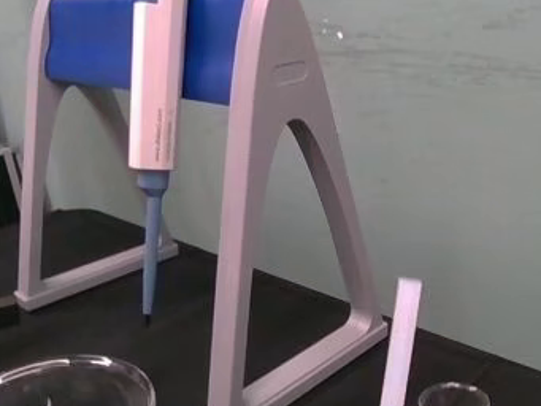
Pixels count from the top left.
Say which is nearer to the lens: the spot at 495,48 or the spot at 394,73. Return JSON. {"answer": "spot at 495,48"}
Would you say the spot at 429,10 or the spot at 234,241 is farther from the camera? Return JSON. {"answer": "spot at 429,10"}
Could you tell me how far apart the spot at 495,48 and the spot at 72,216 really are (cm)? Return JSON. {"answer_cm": 55.4}
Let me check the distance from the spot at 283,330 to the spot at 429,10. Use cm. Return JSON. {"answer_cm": 40.2}
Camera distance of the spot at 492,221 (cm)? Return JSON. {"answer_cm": 71.1}
